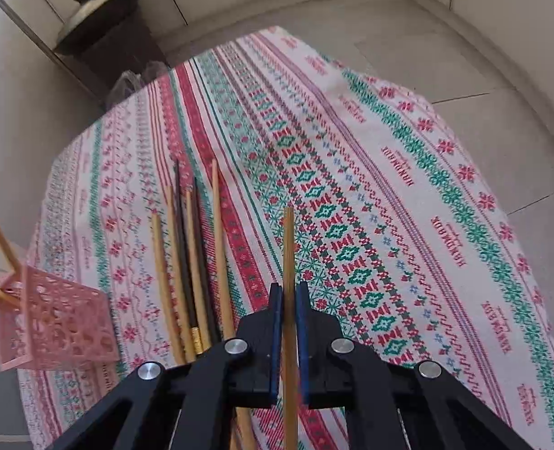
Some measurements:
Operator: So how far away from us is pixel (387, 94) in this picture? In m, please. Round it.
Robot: ~0.23 m
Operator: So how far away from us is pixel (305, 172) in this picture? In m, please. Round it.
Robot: ~0.22 m
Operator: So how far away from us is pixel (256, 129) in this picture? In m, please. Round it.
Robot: ~0.24 m
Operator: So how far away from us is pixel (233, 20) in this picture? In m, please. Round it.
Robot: ~0.84 m
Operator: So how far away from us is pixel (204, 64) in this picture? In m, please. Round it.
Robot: ~0.32 m
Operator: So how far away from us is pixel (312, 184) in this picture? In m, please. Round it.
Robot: ~0.21 m
